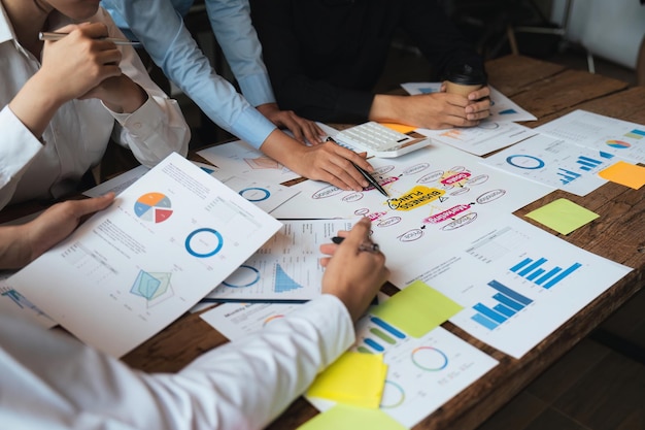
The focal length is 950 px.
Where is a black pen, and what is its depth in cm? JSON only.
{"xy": [108, 39], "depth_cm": 109.0}
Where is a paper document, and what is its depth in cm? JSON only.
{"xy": [420, 200], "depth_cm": 119.6}
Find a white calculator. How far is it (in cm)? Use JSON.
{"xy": [379, 140], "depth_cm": 136.0}
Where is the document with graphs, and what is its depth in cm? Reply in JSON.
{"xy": [146, 257], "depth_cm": 101.8}
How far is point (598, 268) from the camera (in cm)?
106.0
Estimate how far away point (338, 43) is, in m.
1.637
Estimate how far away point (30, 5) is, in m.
1.121
